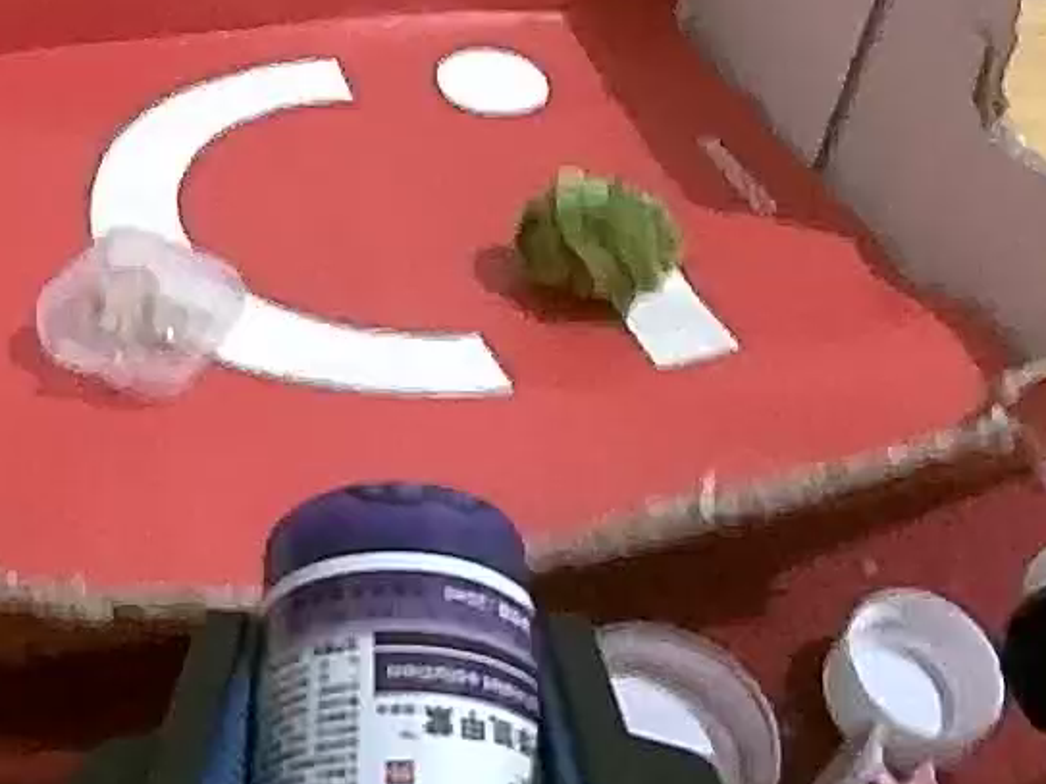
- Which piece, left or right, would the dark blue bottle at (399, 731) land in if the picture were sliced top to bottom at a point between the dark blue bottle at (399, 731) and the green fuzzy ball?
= left
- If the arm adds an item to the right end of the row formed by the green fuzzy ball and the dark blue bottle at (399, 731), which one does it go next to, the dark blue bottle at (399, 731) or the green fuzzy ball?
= the green fuzzy ball
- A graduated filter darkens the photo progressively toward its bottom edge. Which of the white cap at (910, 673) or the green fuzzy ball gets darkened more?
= the white cap
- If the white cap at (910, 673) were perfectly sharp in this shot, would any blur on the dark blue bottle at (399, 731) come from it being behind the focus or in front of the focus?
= in front of the focus
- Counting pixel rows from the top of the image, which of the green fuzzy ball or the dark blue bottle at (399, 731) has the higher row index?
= the dark blue bottle
